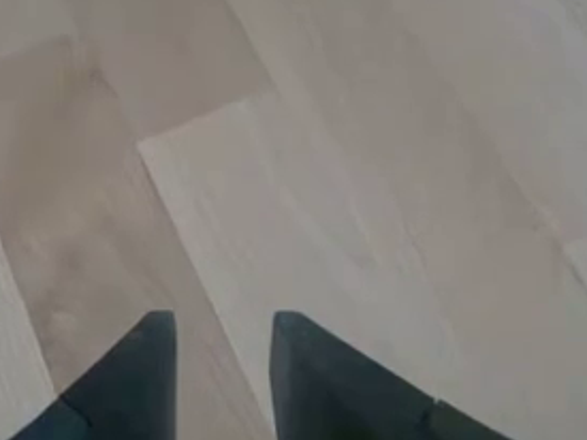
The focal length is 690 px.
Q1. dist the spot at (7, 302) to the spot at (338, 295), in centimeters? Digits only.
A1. 9.1

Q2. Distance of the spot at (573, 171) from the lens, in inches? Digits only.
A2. 8.4

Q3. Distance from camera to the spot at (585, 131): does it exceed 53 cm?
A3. no

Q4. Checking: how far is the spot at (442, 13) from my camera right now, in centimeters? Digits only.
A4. 23.2

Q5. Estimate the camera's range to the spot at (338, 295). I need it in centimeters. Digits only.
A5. 19.2

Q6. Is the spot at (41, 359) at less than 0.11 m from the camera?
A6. no

